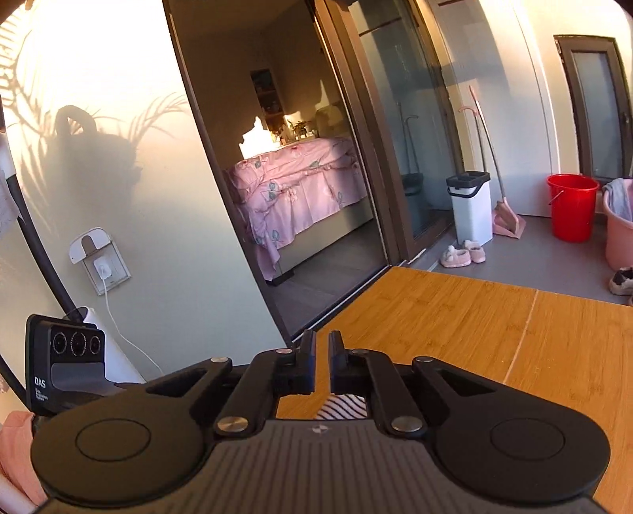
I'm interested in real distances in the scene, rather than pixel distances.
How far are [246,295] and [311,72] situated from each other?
336.5 cm

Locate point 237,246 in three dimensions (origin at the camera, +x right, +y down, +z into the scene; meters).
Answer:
(-0.225, -0.062, 0.774)

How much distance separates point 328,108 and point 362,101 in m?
2.348

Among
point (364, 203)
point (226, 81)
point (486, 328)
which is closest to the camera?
point (486, 328)

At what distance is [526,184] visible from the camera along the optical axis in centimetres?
147.7

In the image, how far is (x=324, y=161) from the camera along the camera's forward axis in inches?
64.59

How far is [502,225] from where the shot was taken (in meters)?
1.487

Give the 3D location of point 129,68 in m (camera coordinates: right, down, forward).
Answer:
(-0.464, -0.489, 0.476)

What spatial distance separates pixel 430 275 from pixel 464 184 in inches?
43.21

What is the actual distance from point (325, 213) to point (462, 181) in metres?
0.835

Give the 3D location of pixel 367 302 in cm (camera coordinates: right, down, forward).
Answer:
(7.4, 5.2, 45.9)

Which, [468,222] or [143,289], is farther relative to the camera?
[468,222]

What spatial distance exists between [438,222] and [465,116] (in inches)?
29.57

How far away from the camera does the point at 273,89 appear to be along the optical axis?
3.521 metres

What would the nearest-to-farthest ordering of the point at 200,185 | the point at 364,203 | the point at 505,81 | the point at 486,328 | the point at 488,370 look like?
1. the point at 488,370
2. the point at 486,328
3. the point at 200,185
4. the point at 505,81
5. the point at 364,203

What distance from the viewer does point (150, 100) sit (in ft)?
1.770

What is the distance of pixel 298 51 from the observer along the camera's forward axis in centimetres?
295.2

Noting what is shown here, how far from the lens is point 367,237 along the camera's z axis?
1.920 meters

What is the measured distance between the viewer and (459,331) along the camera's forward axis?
1.108 feet

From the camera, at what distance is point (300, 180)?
159.4cm

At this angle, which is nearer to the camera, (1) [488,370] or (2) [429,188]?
(1) [488,370]

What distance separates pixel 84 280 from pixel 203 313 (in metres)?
0.325

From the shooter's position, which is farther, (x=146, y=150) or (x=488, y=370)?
(x=146, y=150)
